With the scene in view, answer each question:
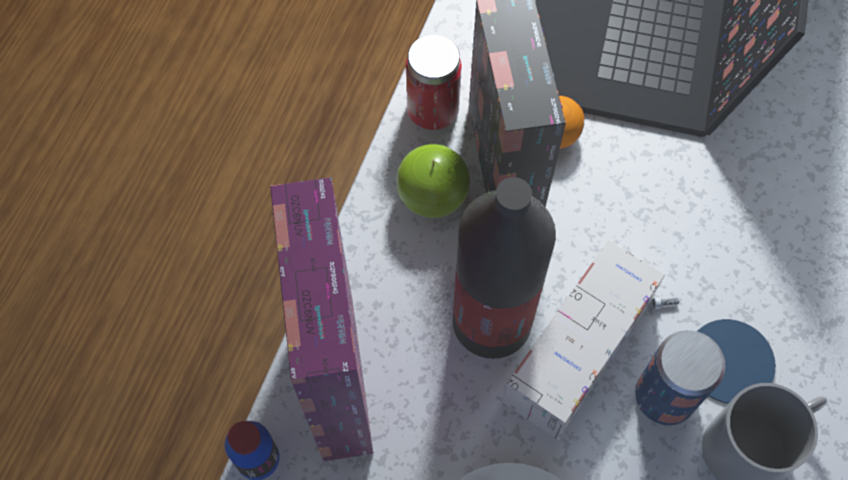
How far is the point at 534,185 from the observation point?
1130 mm

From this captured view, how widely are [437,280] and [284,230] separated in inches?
12.99

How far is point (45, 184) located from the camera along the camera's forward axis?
204.1cm

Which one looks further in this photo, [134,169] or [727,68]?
[134,169]

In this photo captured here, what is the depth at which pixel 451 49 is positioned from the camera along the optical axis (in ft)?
3.836

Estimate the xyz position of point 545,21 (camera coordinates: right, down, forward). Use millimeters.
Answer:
(151, -272, 1308)

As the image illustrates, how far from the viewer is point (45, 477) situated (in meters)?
1.809

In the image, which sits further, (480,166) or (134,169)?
(134,169)

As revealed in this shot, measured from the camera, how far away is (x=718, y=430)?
103.9cm

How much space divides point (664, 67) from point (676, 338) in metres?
0.402

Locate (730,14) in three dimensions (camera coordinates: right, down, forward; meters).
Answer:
(0.372, -0.274, 1.275)

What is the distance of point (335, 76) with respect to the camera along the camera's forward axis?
214.2 centimetres

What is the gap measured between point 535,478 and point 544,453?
0.118 feet

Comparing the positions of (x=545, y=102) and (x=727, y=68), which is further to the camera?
(x=727, y=68)

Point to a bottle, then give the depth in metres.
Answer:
(501,269), 0.923 metres

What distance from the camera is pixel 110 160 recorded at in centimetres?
206.3

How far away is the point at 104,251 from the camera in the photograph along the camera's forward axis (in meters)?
1.983

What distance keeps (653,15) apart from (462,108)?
271mm
